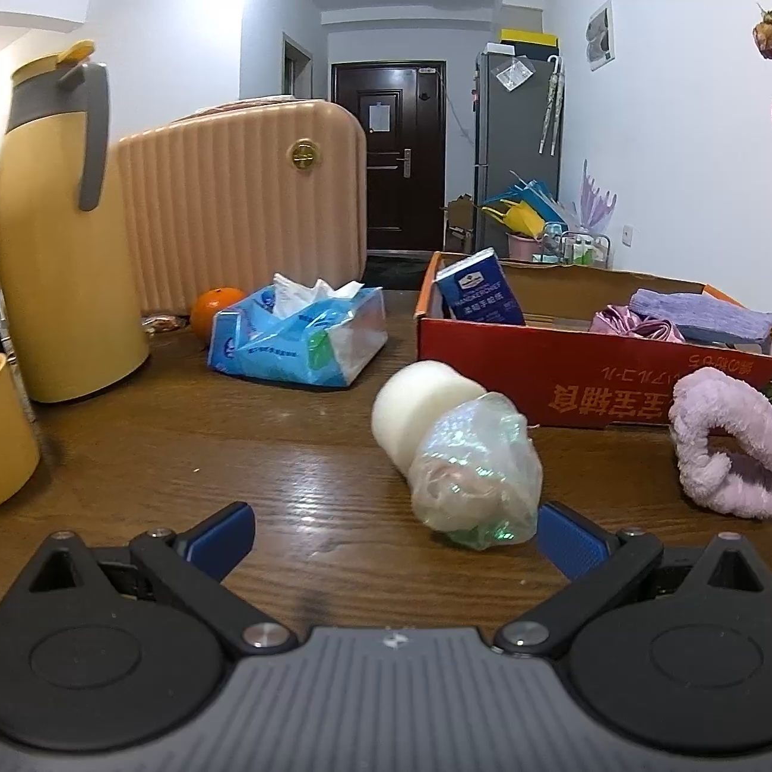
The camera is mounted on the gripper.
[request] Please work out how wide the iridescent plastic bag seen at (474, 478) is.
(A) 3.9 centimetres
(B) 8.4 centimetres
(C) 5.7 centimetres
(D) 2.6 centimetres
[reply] C
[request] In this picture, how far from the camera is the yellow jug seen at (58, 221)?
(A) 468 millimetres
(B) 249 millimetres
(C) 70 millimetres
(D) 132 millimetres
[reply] B
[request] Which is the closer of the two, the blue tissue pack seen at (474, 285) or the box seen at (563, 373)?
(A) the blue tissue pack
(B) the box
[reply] B
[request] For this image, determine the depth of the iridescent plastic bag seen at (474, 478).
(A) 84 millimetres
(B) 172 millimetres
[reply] B
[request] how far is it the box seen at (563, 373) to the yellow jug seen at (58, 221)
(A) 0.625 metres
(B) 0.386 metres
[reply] B
